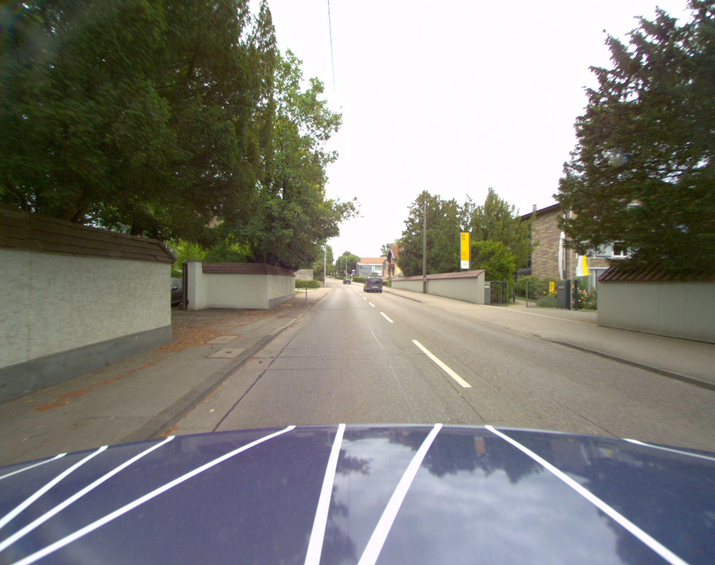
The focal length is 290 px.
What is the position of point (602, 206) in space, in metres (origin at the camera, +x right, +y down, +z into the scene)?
(7.27, -2.25, 8.87)

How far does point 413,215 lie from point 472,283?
23.7m

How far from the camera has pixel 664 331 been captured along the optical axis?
25.7 ft

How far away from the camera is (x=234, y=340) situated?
7273 mm

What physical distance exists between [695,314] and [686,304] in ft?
0.90

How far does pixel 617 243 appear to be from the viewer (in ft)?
32.7

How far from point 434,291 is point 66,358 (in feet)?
85.9

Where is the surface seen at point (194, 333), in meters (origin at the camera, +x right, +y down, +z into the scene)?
(-4.78, 1.49, 8.10)

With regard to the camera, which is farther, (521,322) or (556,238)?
(556,238)

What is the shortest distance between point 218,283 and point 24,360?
1057 cm

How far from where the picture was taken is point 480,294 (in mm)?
18319

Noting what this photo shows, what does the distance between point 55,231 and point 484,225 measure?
2628 centimetres

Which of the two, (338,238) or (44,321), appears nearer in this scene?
(44,321)

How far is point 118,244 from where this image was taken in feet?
16.2

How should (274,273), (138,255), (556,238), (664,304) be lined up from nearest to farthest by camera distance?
1. (138,255)
2. (664,304)
3. (274,273)
4. (556,238)

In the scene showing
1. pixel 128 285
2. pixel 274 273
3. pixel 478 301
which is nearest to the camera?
pixel 128 285

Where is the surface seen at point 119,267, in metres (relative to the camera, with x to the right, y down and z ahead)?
(-4.13, -0.26, 4.73)

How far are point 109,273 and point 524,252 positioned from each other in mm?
26579

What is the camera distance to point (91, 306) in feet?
13.9

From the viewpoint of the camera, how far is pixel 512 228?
865 inches

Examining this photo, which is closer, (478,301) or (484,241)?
(478,301)

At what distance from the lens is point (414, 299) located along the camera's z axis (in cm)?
2327

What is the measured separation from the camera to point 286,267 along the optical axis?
1801 centimetres
